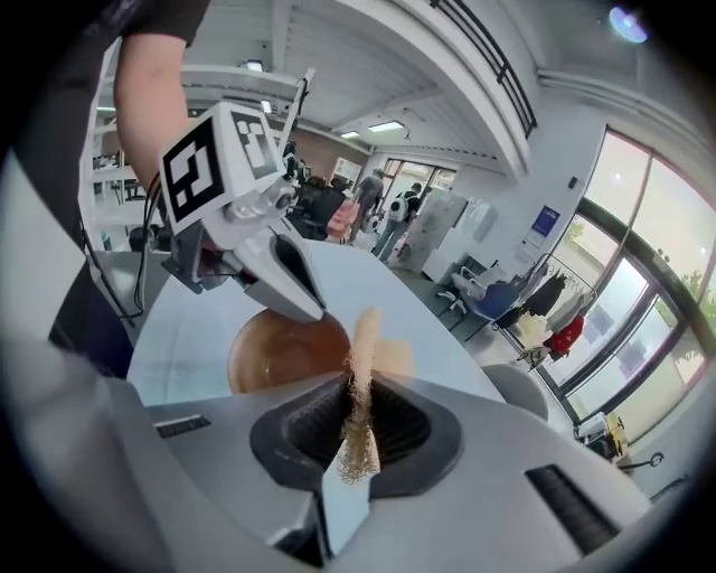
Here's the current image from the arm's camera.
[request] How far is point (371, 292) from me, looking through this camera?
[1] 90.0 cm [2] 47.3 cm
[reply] [2]
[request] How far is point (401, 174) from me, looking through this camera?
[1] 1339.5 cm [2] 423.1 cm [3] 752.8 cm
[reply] [2]
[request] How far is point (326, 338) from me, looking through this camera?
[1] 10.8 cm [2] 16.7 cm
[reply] [2]
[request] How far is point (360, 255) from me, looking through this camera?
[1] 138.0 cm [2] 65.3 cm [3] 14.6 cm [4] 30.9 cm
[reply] [2]
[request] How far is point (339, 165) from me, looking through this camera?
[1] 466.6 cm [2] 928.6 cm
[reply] [1]
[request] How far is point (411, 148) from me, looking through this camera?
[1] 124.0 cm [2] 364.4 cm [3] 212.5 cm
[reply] [2]
